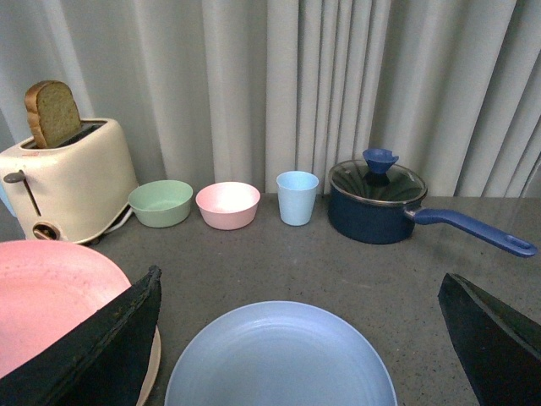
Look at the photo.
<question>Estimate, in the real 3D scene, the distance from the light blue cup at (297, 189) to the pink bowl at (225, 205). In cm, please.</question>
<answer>Somewhere around 16.2 centimetres.</answer>
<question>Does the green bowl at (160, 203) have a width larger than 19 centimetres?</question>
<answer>No</answer>
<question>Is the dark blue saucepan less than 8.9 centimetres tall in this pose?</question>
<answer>No</answer>
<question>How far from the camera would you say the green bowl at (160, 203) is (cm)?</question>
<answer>Depth: 66.5 centimetres.</answer>
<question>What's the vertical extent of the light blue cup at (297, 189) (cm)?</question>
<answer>I'd say 7.6 centimetres.</answer>
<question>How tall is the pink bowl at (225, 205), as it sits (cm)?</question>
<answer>I'd say 4.2 centimetres.</answer>
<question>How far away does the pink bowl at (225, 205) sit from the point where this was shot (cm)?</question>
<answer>Maybe 66.2 centimetres.</answer>
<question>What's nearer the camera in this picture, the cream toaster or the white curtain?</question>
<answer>The cream toaster, I think.</answer>
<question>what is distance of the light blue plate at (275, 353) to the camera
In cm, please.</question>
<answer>Roughly 38.7 centimetres.</answer>
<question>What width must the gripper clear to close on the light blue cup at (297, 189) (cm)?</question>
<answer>Probably around 6.4 centimetres.</answer>
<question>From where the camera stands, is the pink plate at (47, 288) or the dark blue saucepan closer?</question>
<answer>The pink plate, by the look of it.</answer>
